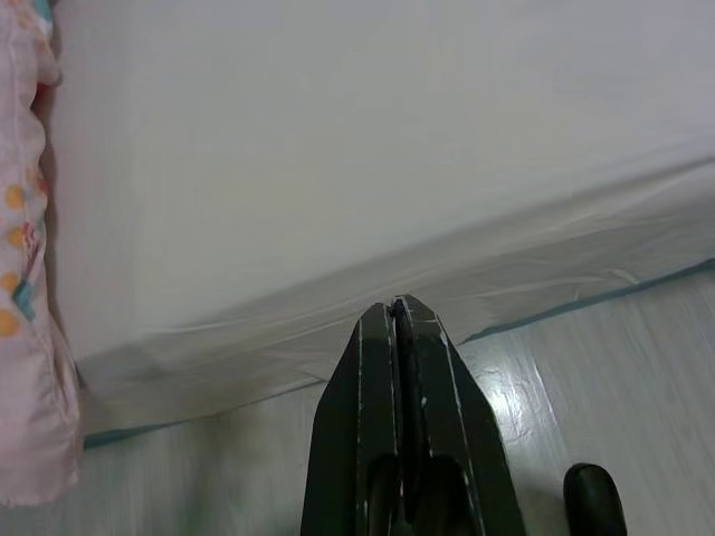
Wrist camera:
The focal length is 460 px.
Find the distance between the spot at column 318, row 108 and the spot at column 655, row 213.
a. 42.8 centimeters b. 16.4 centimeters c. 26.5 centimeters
c. 26.5 centimeters
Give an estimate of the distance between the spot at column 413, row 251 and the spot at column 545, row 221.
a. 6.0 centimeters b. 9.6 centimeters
b. 9.6 centimeters
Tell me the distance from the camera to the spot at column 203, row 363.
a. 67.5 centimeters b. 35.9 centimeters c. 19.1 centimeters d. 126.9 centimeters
b. 35.9 centimeters
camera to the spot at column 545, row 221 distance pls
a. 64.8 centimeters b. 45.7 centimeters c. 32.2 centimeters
c. 32.2 centimeters
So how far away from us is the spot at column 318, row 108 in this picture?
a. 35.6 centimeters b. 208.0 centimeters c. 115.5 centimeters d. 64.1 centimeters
a. 35.6 centimeters
